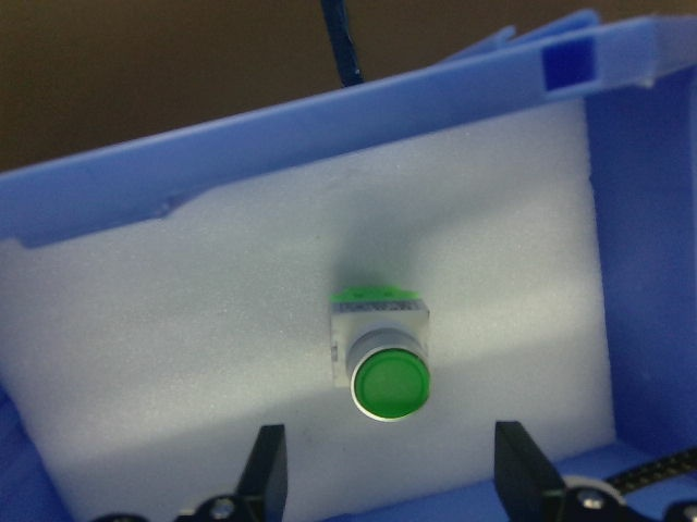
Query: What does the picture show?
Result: A green push button lies on white foam inside a blue bin, with a gripper's dark fingers below it.
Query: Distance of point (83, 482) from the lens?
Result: 247 millimetres.
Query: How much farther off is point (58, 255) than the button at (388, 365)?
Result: 41 millimetres.
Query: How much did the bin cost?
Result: The photo can't tell.
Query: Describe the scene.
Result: A blue plastic bin lined with white foam holds a push button with a round green cap and a light-coloured body. Two dark gripper fingers reach in from the bottom edge. Beyond the bin is a plain brown surface.
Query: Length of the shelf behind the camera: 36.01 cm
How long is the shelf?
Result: 36.01 cm
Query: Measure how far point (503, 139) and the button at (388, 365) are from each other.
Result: 120 millimetres.
